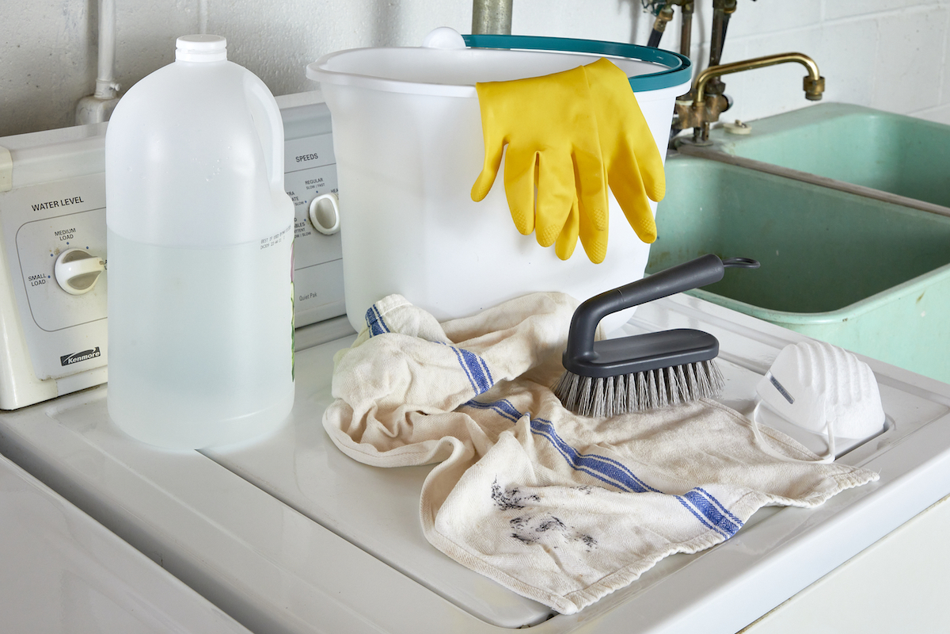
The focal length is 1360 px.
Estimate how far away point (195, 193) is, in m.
0.994
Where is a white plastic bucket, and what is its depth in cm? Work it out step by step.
Location: (443, 162)
Endpoints: (341, 208), (685, 89)
Size in the image = √((685 − 341)² + (208 − 89)²) = 364 px
Actual size ≈ 30.9 cm
Depth = focal length × actual size / size in the image = 1360 × 30.9 / 364 = 115.5 cm
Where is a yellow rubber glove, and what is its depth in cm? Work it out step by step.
Location: (625, 147)
Endpoints: (602, 58), (650, 242)
Size in the image = √((650 − 602)² + (242 − 58)²) = 190 px
Actual size ≈ 15.5 cm
Depth = focal length × actual size / size in the image = 1360 × 15.5 / 190 = 110.9 cm
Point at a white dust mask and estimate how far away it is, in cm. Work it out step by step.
Location: (822, 392)
Endpoints: (763, 376), (883, 413)
Size in the image = √((883 − 763)² + (413 − 376)²) = 126 px
Actual size ≈ 10.2 cm
Depth = focal length × actual size / size in the image = 1360 × 10.2 / 126 = 110.1 cm
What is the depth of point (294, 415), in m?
1.108
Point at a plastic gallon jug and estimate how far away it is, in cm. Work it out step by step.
Location: (199, 255)
Endpoints: (196, 35), (199, 446)
Size in the image = √((199 − 196)² + (446 − 35)²) = 411 px
Actual size ≈ 30.9 cm
Depth = focal length × actual size / size in the image = 1360 × 30.9 / 411 = 102.2 cm
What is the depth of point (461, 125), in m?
1.084
